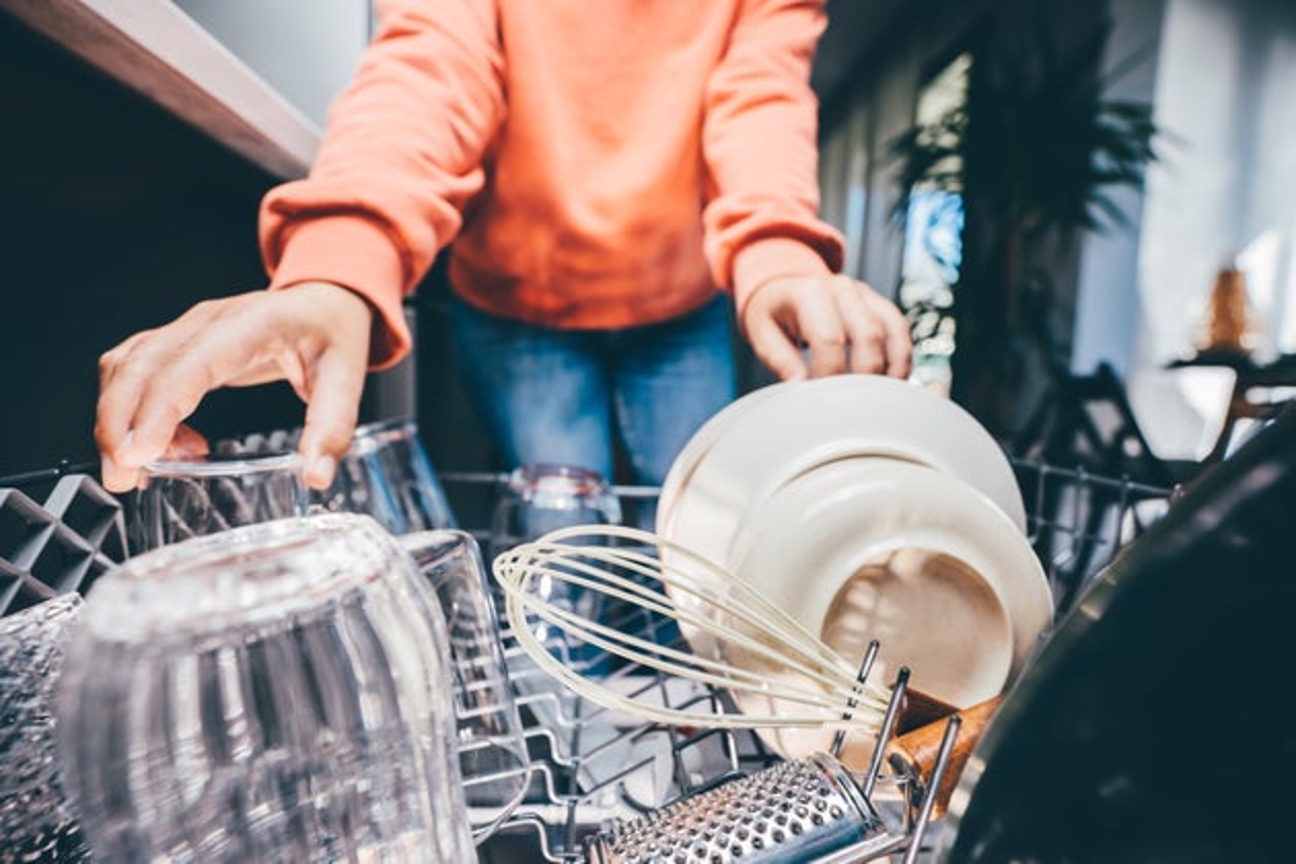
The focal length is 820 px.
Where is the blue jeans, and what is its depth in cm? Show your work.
Position in the image: (597, 385)
Edges: (465, 383), (735, 387)
Span in pixels = √((735 − 465)² + (387 − 383)²) = 270 px
True span ≈ 28.4 cm
Distance = focal length × true span / span in pixels = 820 × 28.4 / 270 = 86.3 cm
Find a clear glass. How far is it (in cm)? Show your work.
Position in the image: (476, 675)
Edges: (447, 531), (505, 815)
Span in pixels = √((505 − 447)² + (815 − 531)²) = 290 px
True span ≈ 13.0 cm
Distance = focal length × true span / span in pixels = 820 × 13.0 / 290 = 36.8 cm
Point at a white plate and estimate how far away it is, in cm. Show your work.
Position in the image: (823, 441)
Edges: (675, 490), (980, 424)
Span in pixels = √((980 − 675)² + (490 − 424)²) = 312 px
True span ≈ 16.1 cm
Distance = focal length × true span / span in pixels = 820 × 16.1 / 312 = 42.3 cm
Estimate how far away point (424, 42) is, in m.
0.626
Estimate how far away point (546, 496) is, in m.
0.594
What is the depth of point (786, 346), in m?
0.558
